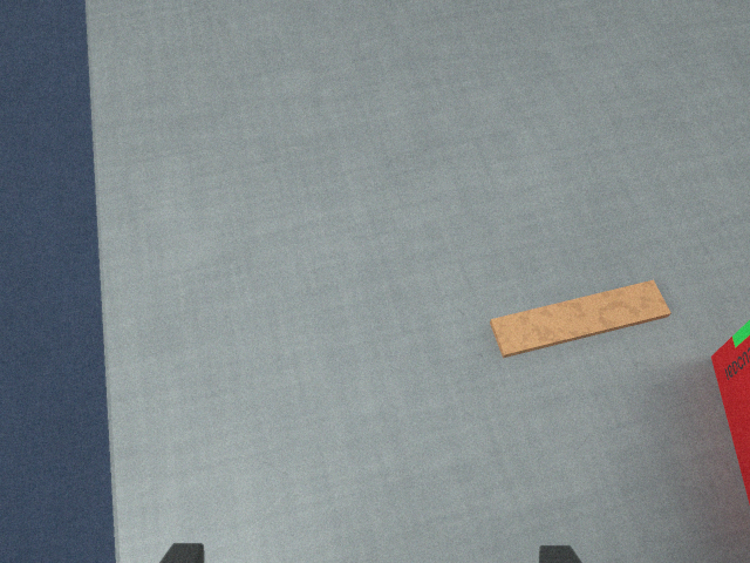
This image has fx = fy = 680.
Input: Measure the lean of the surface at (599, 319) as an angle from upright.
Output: roughly 90°
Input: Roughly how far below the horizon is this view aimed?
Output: roughly 61°
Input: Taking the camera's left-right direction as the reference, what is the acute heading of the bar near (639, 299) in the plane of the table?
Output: roughly 14°
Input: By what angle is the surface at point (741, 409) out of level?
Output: roughly 90°
